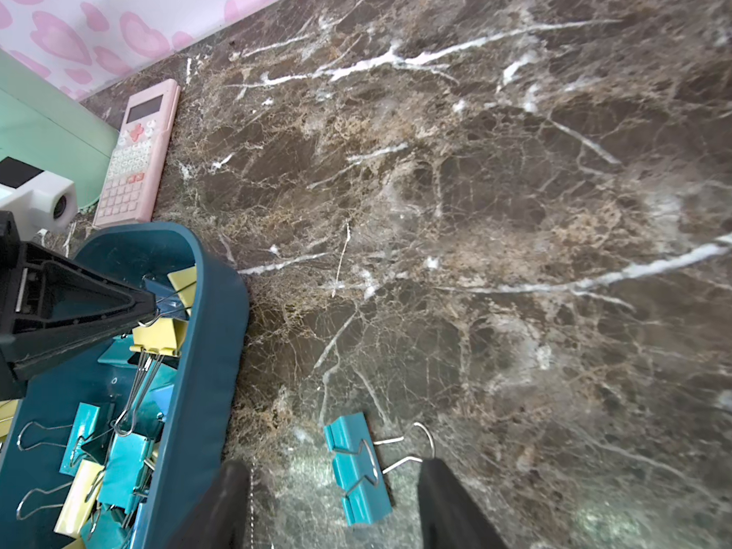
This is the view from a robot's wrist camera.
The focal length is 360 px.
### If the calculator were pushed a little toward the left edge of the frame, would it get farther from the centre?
Yes.

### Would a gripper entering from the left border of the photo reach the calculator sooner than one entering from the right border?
Yes.

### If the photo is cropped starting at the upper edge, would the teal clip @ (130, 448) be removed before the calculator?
No.

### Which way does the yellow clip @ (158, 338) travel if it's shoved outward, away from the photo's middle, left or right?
Left.

